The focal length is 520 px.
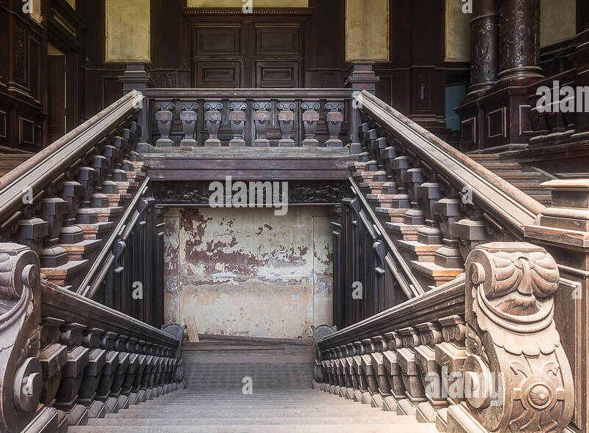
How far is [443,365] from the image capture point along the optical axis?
246cm

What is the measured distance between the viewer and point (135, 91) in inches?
223

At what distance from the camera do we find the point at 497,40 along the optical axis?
847 cm

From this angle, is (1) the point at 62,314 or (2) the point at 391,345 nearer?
(1) the point at 62,314

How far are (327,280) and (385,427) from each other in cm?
569

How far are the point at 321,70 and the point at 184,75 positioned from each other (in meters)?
2.89

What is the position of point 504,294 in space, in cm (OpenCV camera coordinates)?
(75, 28, 196)

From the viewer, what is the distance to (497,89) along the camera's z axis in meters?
7.59

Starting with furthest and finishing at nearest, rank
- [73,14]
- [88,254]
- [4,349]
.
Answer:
[73,14]
[88,254]
[4,349]

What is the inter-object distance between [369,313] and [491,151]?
346 cm

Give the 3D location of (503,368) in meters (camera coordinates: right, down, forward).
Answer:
(0.72, 0.53, 1.87)

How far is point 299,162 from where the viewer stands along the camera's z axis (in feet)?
19.4

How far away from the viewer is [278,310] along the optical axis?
8.04m

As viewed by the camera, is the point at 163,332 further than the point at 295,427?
Yes

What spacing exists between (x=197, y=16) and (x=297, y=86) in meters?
2.59

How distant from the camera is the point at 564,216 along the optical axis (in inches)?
78.2

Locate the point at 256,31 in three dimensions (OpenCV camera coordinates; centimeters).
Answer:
(-84, -394, 1121)

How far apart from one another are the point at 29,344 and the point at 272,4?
10.6 metres

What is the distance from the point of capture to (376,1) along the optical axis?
37.3 feet

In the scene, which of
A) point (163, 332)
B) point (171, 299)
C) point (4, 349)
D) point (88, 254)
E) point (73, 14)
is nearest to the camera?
point (4, 349)

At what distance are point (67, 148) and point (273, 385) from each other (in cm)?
455

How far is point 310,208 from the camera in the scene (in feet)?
26.2

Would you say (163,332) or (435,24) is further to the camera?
(435,24)
